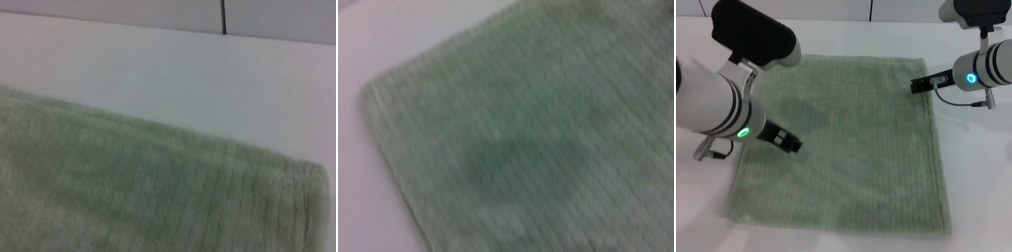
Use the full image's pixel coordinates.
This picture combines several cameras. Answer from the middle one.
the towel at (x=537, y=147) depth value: 27.5 centimetres.
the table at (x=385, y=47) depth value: 34.2 centimetres.
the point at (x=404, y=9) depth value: 36.0 centimetres.
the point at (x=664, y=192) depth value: 24.7 centimetres.
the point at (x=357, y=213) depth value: 27.1 centimetres.
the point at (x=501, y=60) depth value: 31.5 centimetres.
